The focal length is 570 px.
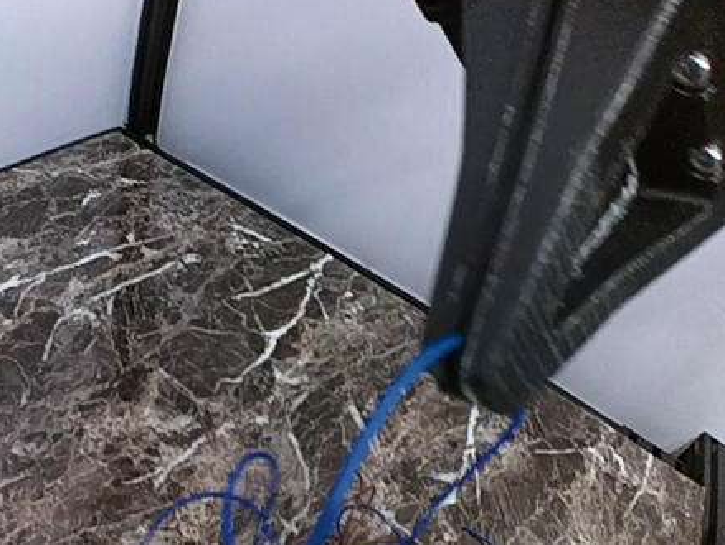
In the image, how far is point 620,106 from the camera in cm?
7.1

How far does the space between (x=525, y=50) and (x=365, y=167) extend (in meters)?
0.478

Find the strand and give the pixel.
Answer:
(440, 352)

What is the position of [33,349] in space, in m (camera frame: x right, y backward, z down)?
(-0.217, -0.330, 0.049)

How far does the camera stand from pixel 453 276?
83mm

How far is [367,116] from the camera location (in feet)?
1.747

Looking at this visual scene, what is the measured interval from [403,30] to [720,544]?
520 millimetres

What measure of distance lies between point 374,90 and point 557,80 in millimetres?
463

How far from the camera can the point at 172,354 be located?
14.51 inches

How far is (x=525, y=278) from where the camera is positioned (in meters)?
0.076

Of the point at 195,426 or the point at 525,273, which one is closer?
the point at 525,273

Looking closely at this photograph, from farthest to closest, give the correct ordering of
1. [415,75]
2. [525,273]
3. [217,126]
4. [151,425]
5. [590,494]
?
[217,126] → [415,75] → [590,494] → [151,425] → [525,273]

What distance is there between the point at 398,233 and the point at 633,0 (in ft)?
1.628

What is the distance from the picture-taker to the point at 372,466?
0.349 m

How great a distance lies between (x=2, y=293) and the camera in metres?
0.357

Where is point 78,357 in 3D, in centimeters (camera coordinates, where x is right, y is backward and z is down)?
(-18.7, -33.9, 5.5)

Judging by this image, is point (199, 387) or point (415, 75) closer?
point (199, 387)

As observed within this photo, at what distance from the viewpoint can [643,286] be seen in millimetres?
97
